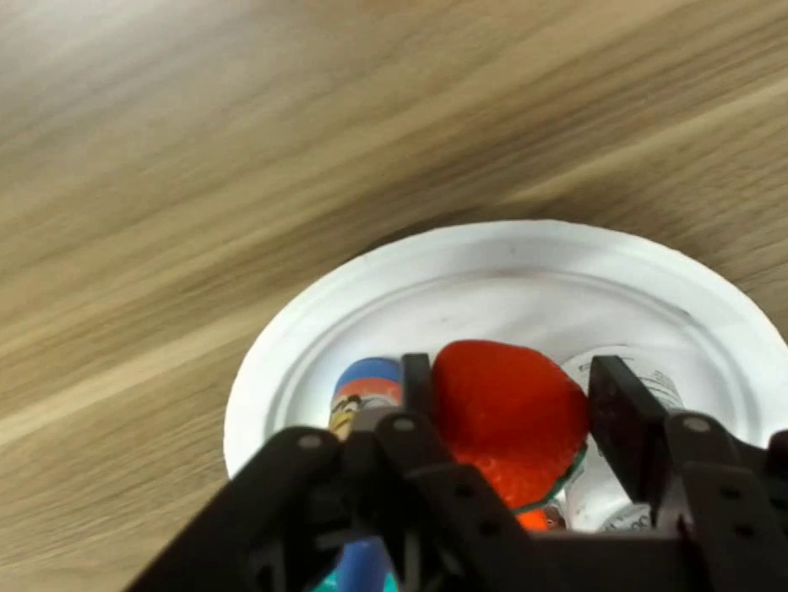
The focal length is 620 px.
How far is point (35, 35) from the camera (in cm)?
18.1
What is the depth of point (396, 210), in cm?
20.6
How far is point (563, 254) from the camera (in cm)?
19.1
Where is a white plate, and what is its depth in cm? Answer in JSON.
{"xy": [553, 286], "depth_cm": 21.5}
